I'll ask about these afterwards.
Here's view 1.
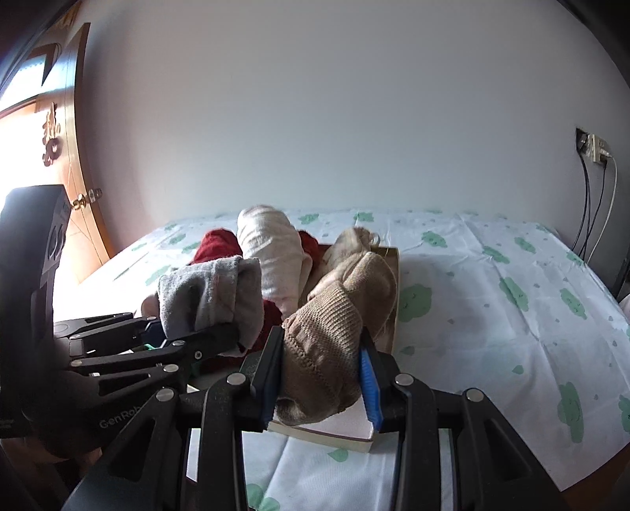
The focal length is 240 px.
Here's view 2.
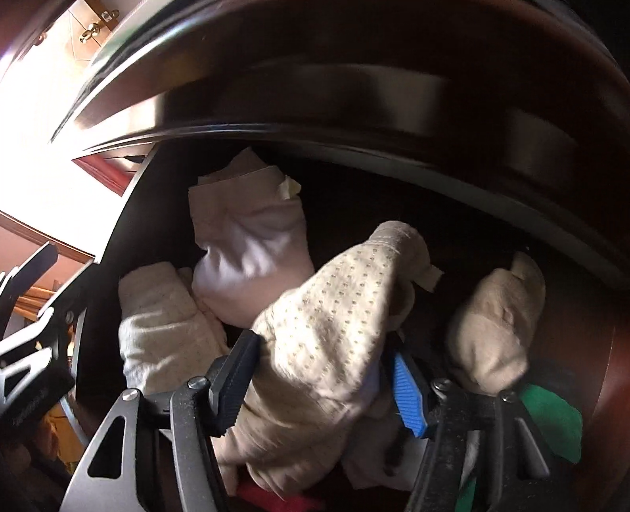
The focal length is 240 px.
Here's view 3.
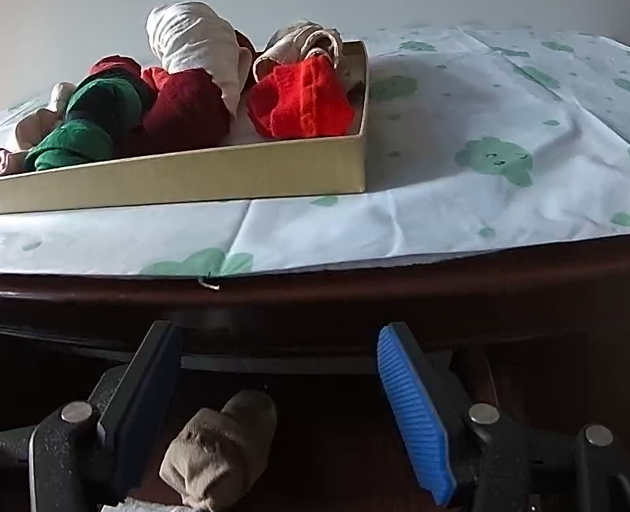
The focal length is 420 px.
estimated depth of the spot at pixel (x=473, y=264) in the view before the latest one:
132 mm
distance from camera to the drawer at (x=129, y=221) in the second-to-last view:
112 mm
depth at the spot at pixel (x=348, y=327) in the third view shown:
166 mm
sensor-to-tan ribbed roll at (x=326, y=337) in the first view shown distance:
96 mm
